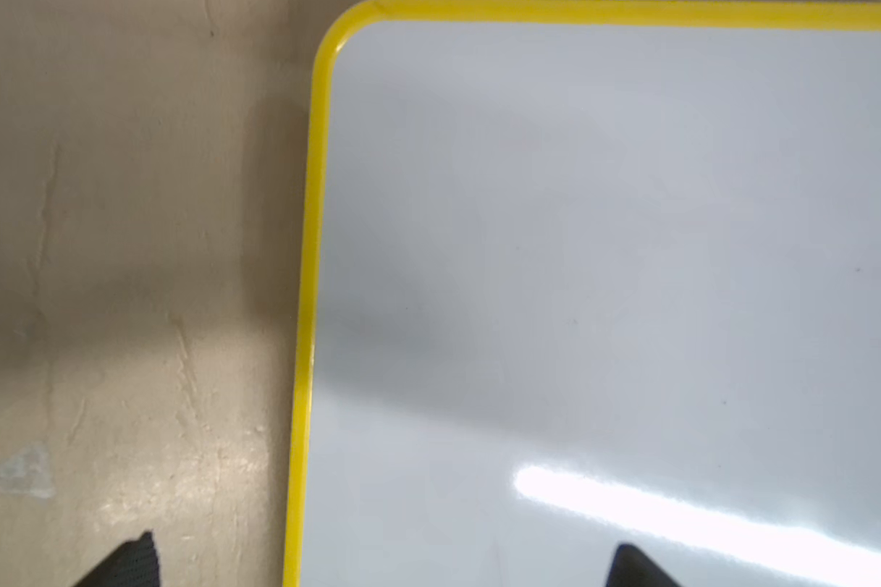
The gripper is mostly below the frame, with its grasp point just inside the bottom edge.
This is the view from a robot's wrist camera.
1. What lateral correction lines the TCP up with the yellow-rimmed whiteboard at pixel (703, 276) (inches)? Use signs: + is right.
3
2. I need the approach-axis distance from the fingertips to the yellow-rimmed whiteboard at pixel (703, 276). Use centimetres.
6
